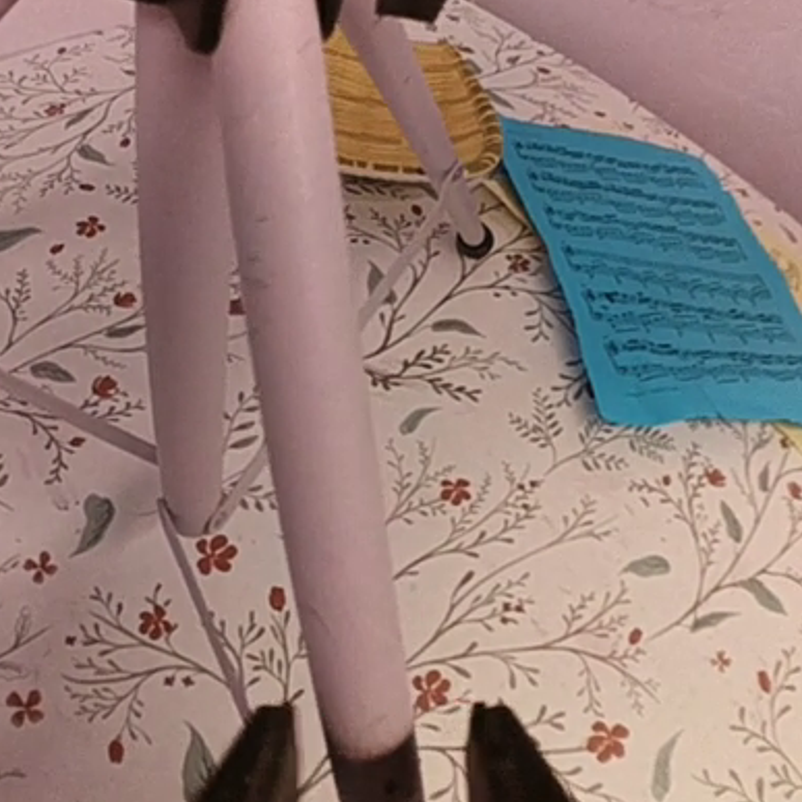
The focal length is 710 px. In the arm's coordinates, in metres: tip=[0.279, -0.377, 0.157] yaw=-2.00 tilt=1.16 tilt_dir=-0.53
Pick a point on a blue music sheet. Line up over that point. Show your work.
Blue music sheet: at (693, 332)
Where the gripper would land: (384, 734)
Error right in the image ≈ 0.217 m
Error up in the image ≈ 0.252 m
Image right, in the arm's axes = (cos(yaw), sin(yaw)) = (cos(-2.00), sin(-2.00)) = (-0.416, -0.909)
Image up, in the arm's axes = (-sin(yaw), cos(yaw)) = (0.909, -0.416)
Move = error right · image right + error up · image up = 0.217 · (-0.416, -0.909) + 0.252 · (0.909, -0.416) = (0.139, -0.302) m
Target = tip + move = (0.279, -0.377) + (0.139, -0.302) = (0.418, -0.679) m
Length of the move = √(0.139² + (-0.302)²) = 0.332 m
Lined up before moving (within 0.02 m)? 0.332 ≥ 0.02, so no
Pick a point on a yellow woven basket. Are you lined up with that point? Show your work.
Yellow woven basket: at (371, 141)
Where the gripper would land: (384, 734)
Error right in the image ≈ 0.020 m
Error up in the image ≈ 0.380 m
Image right, in the arm's axes = (cos(yaw), sin(yaw)) = (cos(-2.00), sin(-2.00)) = (-0.416, -0.909)
Image up, in the arm's axes = (-sin(yaw), cos(yaw)) = (0.909, -0.416)
Move = error right · image right + error up · image up = 0.020 · (-0.416, -0.909) + 0.380 · (0.909, -0.416) = (0.337, -0.176) m
Target = tip + move = (0.279, -0.377) + (0.337, -0.176) = (0.616, -0.553) m
Length of the move = √(0.337² + (-0.176)²) = 0.380 m
Lined up (within 0.02 m)? 0.380 ≥ 0.02, so no
